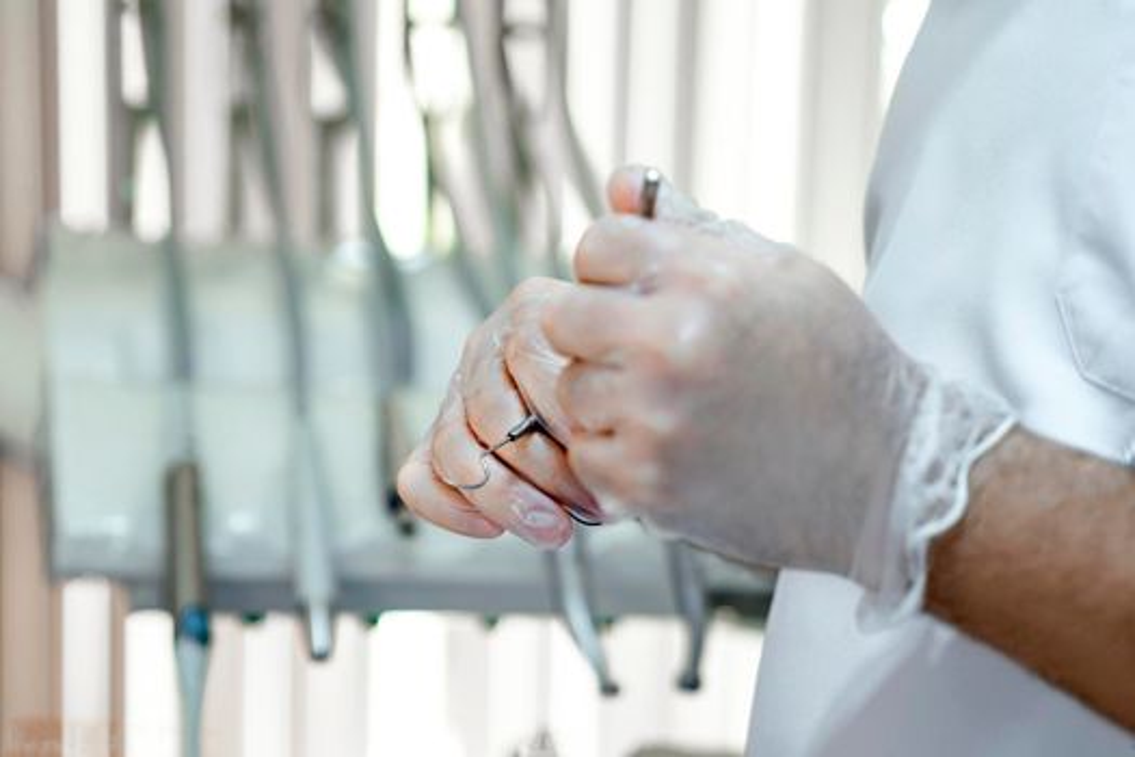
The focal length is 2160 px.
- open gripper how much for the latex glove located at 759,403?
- Around 8.7 cm
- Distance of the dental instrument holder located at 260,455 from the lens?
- Around 107.1 cm
